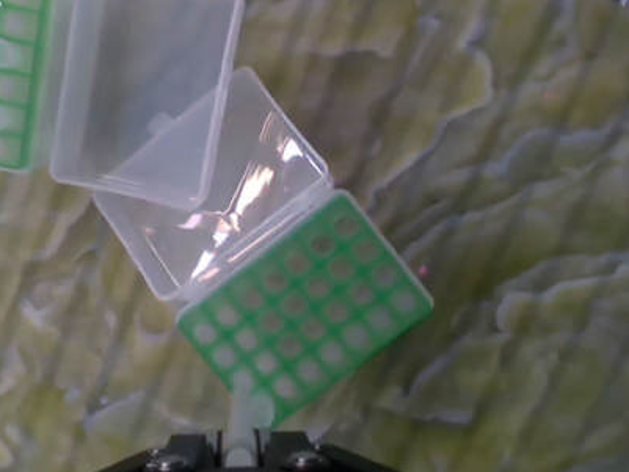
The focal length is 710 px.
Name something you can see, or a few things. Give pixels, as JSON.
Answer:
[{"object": "green-topped clear plastic holder", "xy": [305, 300]}]

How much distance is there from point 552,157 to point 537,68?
6.5cm

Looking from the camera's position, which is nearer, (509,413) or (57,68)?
(57,68)

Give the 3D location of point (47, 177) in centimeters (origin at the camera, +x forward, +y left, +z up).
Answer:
(51.6, 19.9, 4.4)

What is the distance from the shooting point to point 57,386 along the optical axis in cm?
54.2

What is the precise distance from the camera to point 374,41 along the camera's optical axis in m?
0.515

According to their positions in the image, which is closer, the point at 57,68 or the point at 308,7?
the point at 57,68

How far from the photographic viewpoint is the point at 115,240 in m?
0.528

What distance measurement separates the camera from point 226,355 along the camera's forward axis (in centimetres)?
40.8

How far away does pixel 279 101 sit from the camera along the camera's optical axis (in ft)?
1.698

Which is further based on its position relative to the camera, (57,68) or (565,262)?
(565,262)

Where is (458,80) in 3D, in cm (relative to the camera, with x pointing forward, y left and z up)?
(52.3, -10.3, 11.1)

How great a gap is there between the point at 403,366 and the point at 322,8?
0.897 ft

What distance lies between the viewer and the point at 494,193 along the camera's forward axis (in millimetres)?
538

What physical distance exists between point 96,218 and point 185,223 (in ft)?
0.257

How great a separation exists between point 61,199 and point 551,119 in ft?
1.192

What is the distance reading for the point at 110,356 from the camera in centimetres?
54.1

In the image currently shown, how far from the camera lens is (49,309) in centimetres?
53.2
